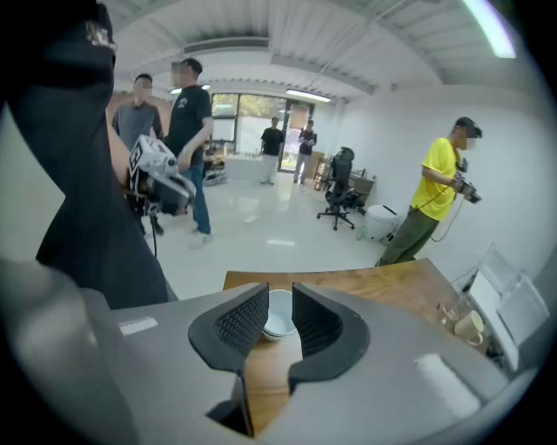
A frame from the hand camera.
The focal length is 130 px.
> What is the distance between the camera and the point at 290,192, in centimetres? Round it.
310 cm.
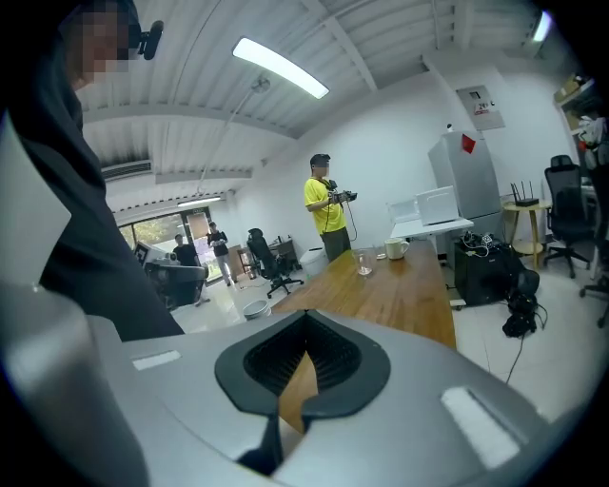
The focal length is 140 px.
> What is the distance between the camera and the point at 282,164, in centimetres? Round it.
299 cm.
